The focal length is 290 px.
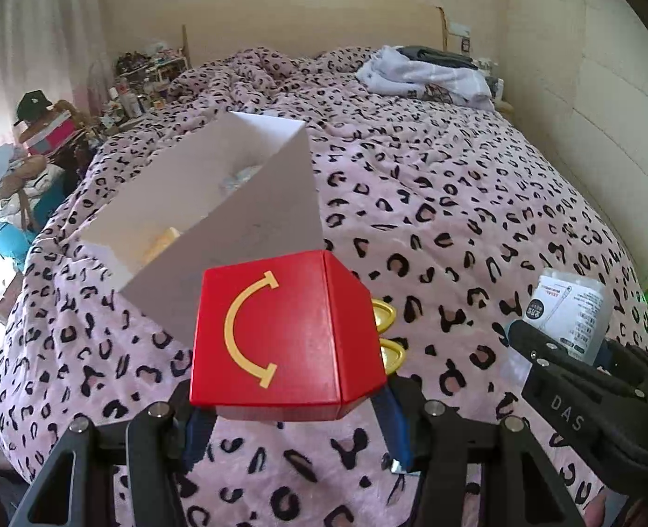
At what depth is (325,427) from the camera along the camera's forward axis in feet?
0.851

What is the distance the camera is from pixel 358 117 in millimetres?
746

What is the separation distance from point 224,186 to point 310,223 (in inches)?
4.17

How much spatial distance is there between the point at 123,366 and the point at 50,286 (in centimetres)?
29.6

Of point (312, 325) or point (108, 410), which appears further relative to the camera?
point (108, 410)

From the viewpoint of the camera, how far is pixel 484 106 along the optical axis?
0.855 m

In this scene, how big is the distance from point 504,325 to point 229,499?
38.6 centimetres

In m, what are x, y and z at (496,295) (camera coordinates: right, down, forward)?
(0.243, 0.041, 0.349)

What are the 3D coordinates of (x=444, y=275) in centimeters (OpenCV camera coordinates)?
(16.4, 1.4, 36.5)

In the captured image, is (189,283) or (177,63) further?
(177,63)

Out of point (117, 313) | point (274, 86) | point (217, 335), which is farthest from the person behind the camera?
point (274, 86)

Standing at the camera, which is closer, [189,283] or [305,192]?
[189,283]

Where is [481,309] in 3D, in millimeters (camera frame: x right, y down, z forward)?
(210, 58, 338)

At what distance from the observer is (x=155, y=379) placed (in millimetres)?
292

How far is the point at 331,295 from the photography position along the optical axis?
86mm

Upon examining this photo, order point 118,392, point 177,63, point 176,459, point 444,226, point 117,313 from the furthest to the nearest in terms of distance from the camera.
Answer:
point 177,63 → point 444,226 → point 117,313 → point 118,392 → point 176,459

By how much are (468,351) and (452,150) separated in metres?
0.501

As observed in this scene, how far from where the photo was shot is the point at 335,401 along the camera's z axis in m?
0.068

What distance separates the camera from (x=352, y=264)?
1.233ft

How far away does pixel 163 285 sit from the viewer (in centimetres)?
16.5

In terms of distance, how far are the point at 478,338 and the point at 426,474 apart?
0.312 metres

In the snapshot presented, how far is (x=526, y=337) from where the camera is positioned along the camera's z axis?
14.1 centimetres

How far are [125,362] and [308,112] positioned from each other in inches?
29.82
